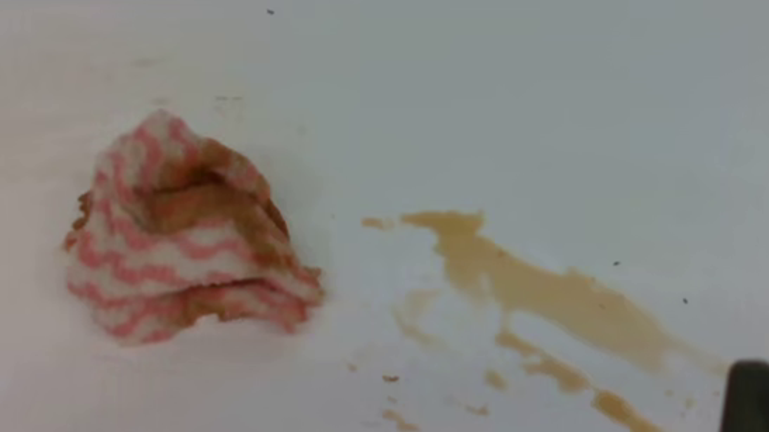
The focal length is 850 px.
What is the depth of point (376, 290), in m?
0.404
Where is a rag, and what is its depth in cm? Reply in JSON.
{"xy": [175, 232], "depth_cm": 36.3}
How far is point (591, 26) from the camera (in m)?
0.635
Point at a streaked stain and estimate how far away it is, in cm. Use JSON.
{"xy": [550, 294], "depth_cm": 41.2}
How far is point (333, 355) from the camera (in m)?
0.371
